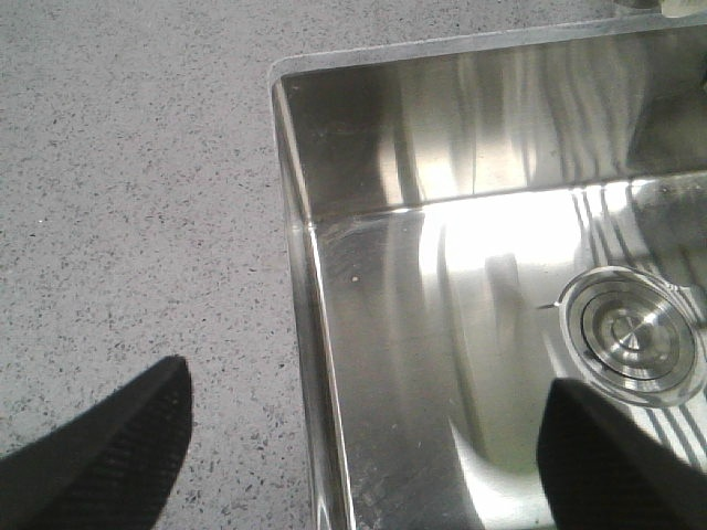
Between the speckled grey counter seen at (134, 199) and point (451, 426), the one lying at greater depth is point (451, 426).
Point (384, 25) is at a depth of 400 mm.
The distance from the camera to point (601, 39) is 417 mm.
